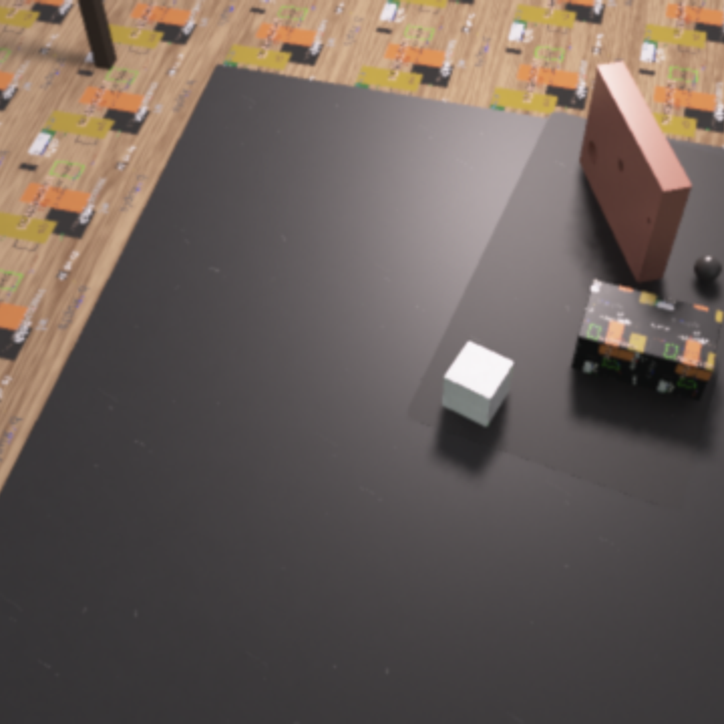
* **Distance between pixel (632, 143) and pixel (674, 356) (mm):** 213 mm
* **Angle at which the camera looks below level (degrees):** 54°
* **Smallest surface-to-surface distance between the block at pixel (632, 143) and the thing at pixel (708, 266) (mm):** 28 mm
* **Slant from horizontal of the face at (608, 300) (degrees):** 0°
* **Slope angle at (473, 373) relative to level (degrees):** 0°
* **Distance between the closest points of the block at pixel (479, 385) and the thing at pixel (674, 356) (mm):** 65 mm
